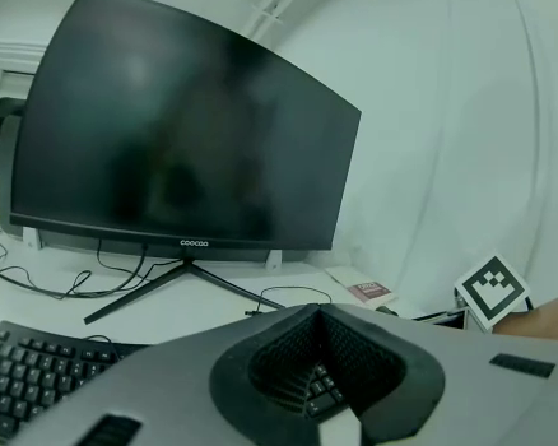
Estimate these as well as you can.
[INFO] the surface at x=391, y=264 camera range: 539 millimeters
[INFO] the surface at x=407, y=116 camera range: 529 millimeters
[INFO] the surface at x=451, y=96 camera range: 383 millimeters
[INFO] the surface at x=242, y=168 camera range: 316 millimeters
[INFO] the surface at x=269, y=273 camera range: 498 millimeters
